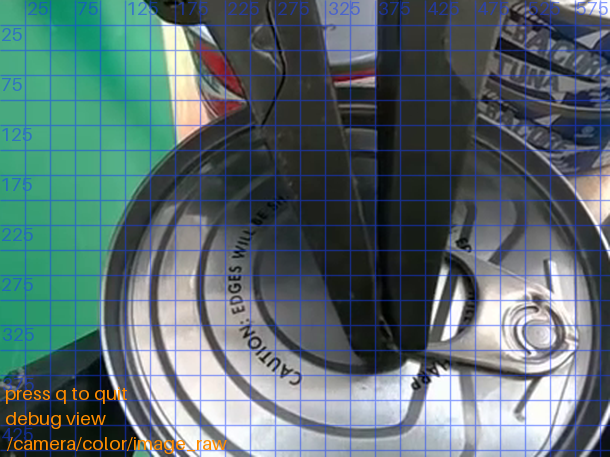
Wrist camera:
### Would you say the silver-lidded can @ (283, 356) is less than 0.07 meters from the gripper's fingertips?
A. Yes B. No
A. Yes

